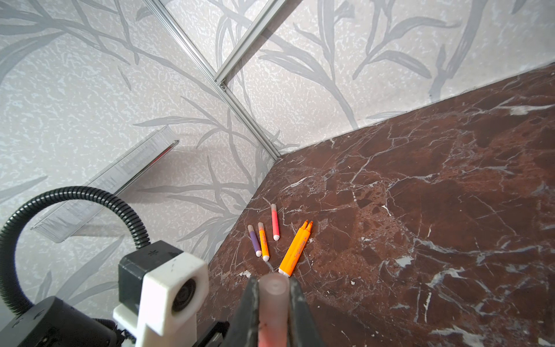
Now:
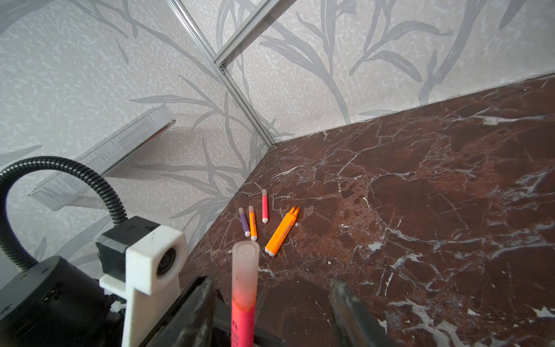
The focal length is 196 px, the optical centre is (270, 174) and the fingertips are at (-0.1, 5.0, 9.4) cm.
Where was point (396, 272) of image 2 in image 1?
[435, 292]
